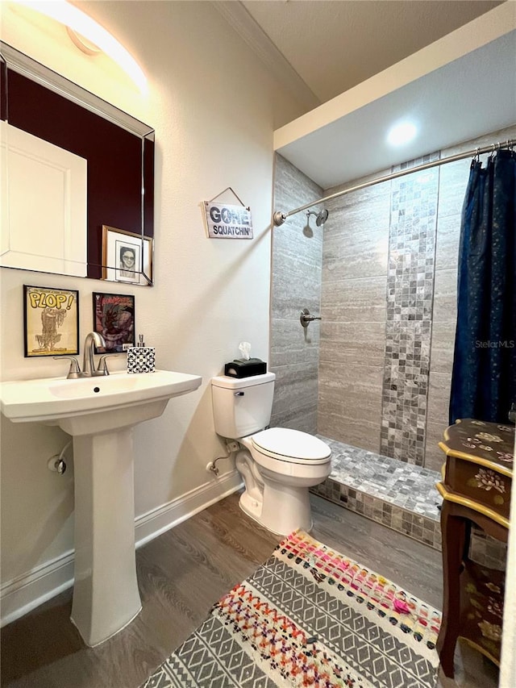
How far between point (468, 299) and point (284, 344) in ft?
3.71

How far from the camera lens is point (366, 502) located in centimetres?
161

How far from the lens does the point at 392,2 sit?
1.46 m

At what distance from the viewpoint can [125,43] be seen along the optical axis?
1193 mm

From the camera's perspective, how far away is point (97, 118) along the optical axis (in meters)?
1.15

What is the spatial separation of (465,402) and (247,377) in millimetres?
1124

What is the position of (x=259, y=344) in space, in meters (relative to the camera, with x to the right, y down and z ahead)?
(0.01, 0.00, 1.92)

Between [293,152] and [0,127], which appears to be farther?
[293,152]

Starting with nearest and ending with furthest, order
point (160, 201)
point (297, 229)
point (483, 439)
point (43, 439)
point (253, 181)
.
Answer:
point (483, 439) → point (43, 439) → point (160, 201) → point (253, 181) → point (297, 229)

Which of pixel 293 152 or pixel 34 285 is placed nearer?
pixel 34 285

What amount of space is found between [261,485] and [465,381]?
48.3 inches

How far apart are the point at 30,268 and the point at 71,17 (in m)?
0.91

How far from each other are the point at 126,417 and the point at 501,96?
90.4 inches

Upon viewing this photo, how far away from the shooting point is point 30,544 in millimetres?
1043

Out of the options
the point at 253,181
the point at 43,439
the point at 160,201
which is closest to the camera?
the point at 43,439

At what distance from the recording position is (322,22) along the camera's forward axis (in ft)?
5.22

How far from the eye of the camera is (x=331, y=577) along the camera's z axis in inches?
47.8

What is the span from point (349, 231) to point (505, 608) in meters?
2.40

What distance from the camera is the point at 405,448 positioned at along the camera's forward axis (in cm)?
206

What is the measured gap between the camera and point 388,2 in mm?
1468

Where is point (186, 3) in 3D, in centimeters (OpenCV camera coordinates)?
(-35, -167, 139)

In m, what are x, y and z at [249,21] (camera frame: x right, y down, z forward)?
(-0.05, -1.83, 1.60)

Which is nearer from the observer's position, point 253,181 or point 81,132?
point 81,132
